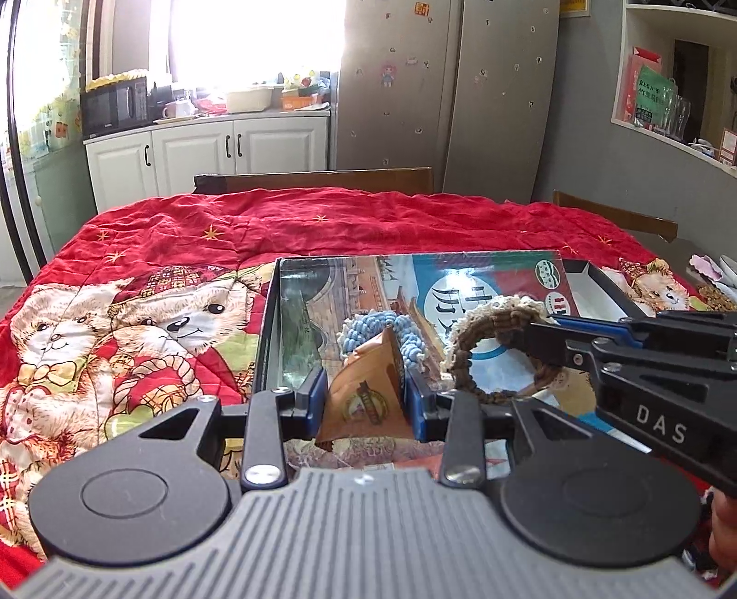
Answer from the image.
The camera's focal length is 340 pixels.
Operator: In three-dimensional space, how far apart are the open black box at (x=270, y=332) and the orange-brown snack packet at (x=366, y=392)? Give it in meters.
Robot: The Euclidean distance from the open black box at (x=270, y=332) to the orange-brown snack packet at (x=366, y=392) measures 0.106 m.
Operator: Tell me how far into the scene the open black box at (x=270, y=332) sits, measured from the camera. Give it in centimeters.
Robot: The open black box at (x=270, y=332) has a depth from the camera of 21.4 cm.
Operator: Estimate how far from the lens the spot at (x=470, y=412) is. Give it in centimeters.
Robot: Looking through the camera, the spot at (x=470, y=412) is about 8.8 cm away.
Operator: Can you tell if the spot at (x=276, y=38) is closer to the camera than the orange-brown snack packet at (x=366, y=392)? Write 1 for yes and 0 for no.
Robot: 0
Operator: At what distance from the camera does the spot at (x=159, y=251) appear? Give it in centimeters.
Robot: The camera sees the spot at (x=159, y=251) at a depth of 32.9 cm.
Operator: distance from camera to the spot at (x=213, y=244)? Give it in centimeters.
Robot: From the viewpoint of this photo, the spot at (x=213, y=244) is 34.8 cm away.
